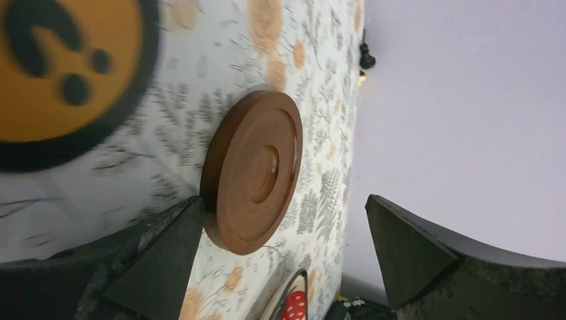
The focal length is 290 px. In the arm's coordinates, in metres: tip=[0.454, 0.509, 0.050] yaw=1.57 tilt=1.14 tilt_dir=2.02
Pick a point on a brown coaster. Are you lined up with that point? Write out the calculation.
Brown coaster: at (252, 163)
Going straight down, the gripper lands at: (234, 184)
Gap right in the image ≈ 0.019 m
Gap up in the image ≈ 0.005 m
Image right, in the arm's axes = (cos(yaw), sin(yaw)) = (cos(1.57), sin(1.57)) = (0.001, 1.000)
Image up, in the arm's axes = (-sin(yaw), cos(yaw)) = (-1.000, 0.001)
Move = gap right * image right + gap up * image up = 0.019 * (0.001, 1.000) + 0.005 * (-1.000, 0.001) = (-0.005, 0.019) m
New position = tip + move = (0.454, 0.509) + (-0.005, 0.019) = (0.449, 0.528) m
Distance to move = sqrt((-0.005)^2 + 0.019^2) = 0.01965 m
Lined up (within 0.02 m)? 0.01965 < 0.02, so yes
